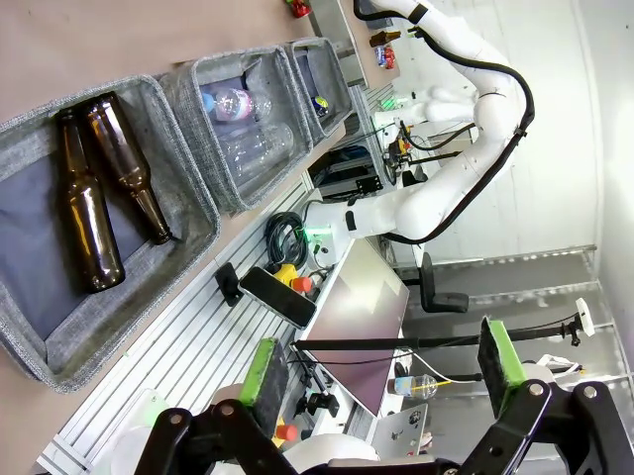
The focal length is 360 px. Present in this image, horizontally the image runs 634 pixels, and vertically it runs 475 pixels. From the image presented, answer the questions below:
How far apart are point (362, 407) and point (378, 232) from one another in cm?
57.1

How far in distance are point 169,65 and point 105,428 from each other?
22.59 inches

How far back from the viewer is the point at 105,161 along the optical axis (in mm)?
340

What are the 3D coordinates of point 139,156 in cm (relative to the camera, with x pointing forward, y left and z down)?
(36.0, 19.9, -9.6)

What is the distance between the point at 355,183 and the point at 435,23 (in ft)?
5.053

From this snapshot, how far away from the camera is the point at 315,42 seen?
2.626ft

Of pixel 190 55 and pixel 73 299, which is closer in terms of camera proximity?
pixel 73 299

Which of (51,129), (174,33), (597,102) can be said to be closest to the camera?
(51,129)

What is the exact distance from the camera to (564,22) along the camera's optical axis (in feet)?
6.637

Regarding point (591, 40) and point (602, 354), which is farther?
point (602, 354)

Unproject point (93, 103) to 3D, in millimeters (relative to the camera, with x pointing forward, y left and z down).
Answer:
(311, 239, -149)

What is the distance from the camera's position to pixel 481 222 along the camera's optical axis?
3321 mm

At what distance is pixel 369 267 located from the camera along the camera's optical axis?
1.321m

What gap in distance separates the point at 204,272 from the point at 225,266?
0.206 ft

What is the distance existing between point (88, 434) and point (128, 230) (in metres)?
0.329

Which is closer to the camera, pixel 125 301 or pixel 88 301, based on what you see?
pixel 88 301

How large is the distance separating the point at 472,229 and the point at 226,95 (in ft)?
10.829

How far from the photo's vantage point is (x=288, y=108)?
2.198 feet

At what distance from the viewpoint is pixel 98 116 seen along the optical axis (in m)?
0.318

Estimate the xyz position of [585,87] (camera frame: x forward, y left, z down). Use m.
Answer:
(2.248, -2.301, -1.333)

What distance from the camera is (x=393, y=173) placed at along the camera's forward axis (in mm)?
2190

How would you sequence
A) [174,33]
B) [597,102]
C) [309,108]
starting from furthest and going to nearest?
[597,102] > [309,108] > [174,33]

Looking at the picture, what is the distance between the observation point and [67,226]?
0.297m
